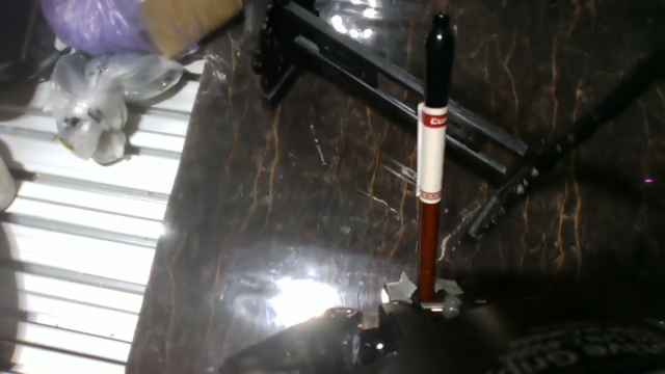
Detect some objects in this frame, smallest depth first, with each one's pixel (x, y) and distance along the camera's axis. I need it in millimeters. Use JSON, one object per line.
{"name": "black metal frame", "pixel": [293, 39], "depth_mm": 420}
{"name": "clear plastic bag", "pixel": [88, 107], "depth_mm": 432}
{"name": "purple plastic bag", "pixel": [91, 27], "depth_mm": 436}
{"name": "black metal frame", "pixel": [36, 59], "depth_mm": 480}

